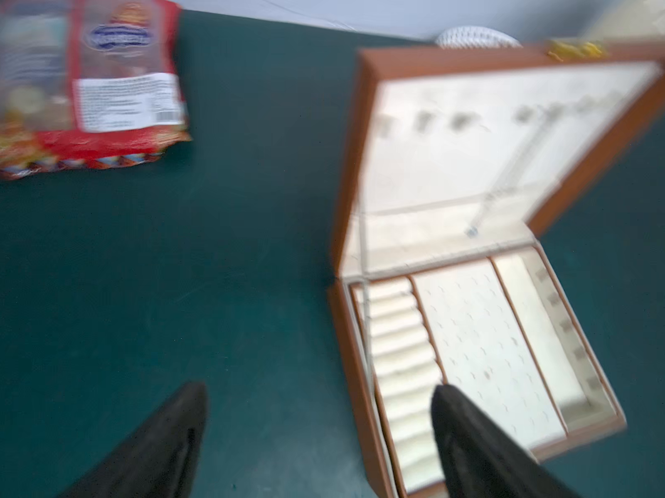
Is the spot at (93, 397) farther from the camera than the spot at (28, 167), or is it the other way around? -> the spot at (28, 167)
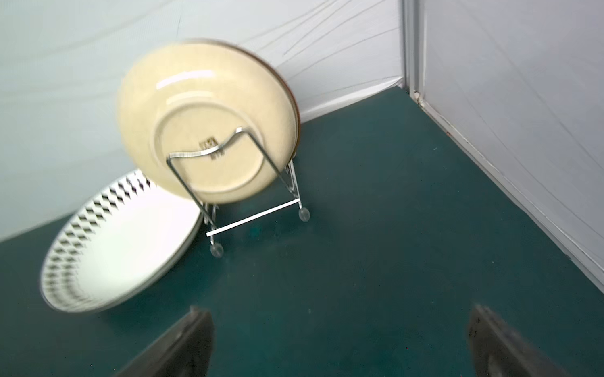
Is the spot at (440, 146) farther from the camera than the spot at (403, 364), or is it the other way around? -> the spot at (440, 146)
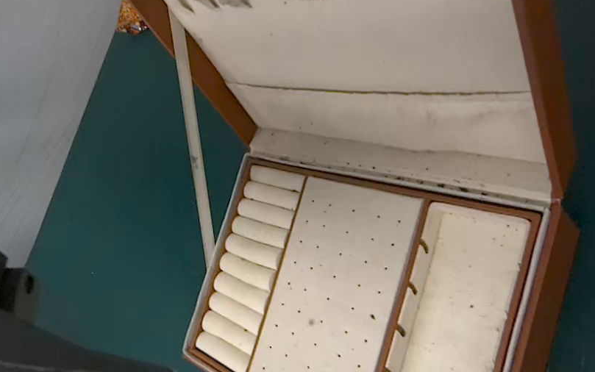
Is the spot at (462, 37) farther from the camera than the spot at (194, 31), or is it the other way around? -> the spot at (194, 31)
